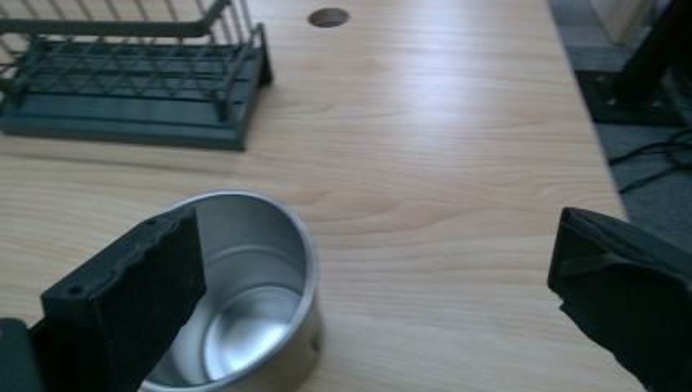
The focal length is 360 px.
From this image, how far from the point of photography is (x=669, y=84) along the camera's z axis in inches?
53.11

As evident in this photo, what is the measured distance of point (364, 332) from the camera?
0.640ft

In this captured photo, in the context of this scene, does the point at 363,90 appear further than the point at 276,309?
Yes

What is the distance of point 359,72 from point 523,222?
0.676 feet

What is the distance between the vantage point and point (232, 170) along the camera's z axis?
10.83 inches

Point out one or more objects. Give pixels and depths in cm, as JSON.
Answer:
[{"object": "basket", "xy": [131, 84], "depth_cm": 28.3}, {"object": "cup", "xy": [247, 278], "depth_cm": 19.3}]

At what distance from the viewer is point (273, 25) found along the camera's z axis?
1.358 feet

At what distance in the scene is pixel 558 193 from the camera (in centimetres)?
24.5

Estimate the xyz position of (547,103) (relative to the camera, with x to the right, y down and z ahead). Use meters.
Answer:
(0.174, -0.079, 0.303)

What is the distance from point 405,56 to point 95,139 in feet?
0.971

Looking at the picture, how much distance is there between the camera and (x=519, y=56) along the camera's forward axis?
34.8 cm

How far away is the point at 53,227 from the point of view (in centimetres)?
25.1

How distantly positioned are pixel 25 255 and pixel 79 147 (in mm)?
103

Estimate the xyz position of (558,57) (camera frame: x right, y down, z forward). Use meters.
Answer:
(0.208, -0.134, 0.343)

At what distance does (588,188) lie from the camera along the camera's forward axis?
246 millimetres

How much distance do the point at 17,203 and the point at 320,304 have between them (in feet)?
0.814
